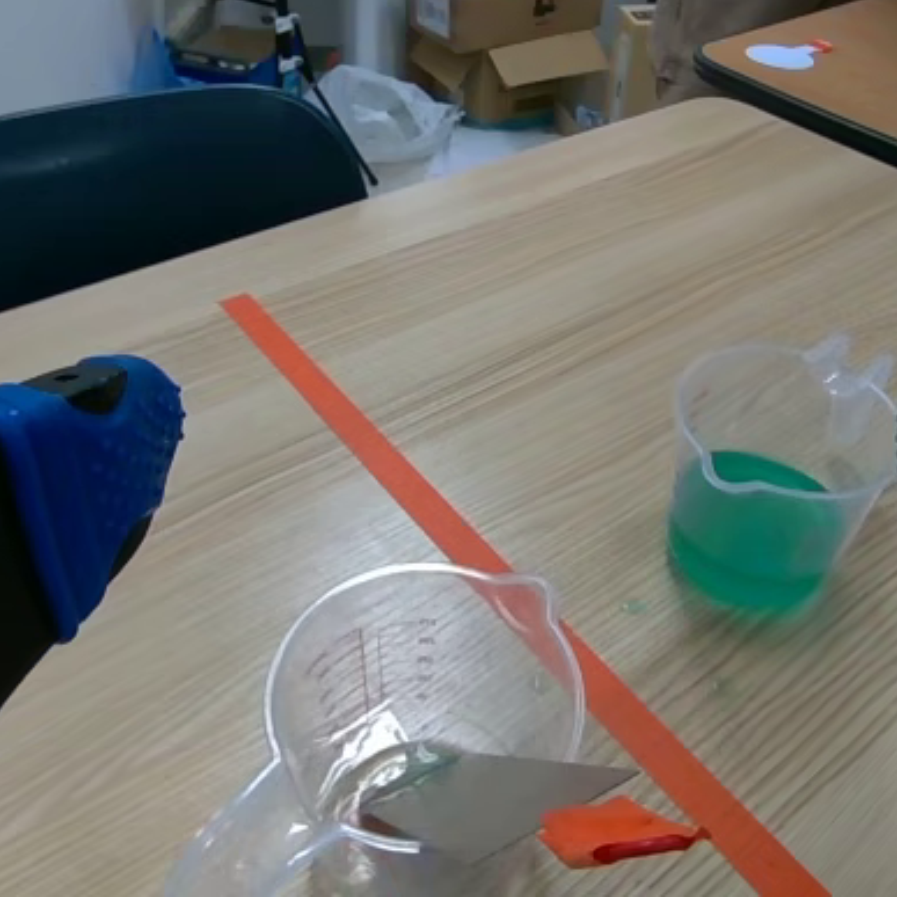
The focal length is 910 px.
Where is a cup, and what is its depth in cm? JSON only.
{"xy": [789, 455], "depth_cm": 41.4}
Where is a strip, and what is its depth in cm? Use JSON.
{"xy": [617, 710], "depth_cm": 35.6}
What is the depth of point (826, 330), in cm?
56.3
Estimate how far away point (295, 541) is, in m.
0.418
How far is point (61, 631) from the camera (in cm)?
9.5
